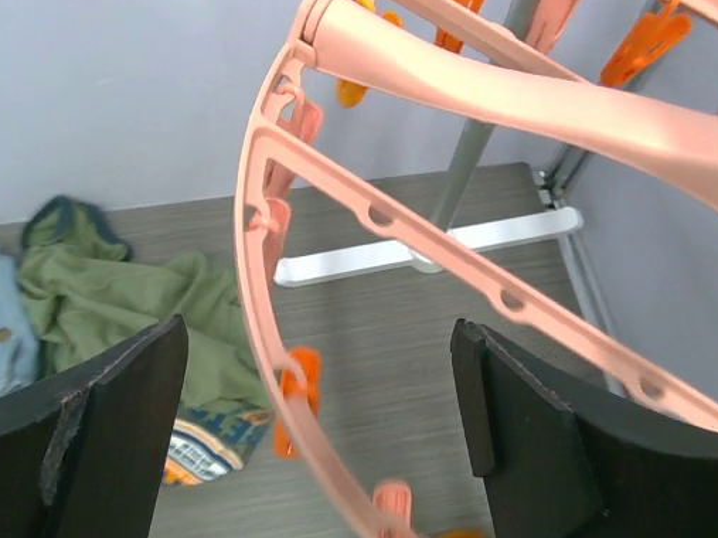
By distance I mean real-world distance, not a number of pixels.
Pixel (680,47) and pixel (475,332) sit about 19.8 inches from each other.
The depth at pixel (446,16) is 11.0 inches.
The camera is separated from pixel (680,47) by 20.2 inches.
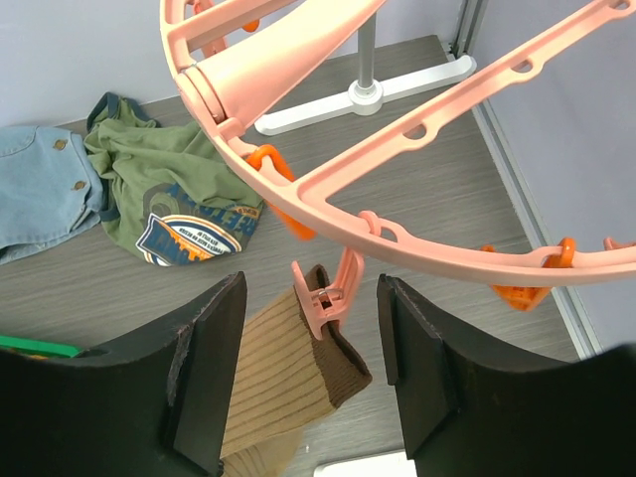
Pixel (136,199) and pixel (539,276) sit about 21.4 inches from each other.
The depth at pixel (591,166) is 17.8 inches.
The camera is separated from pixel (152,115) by 27.2 inches.
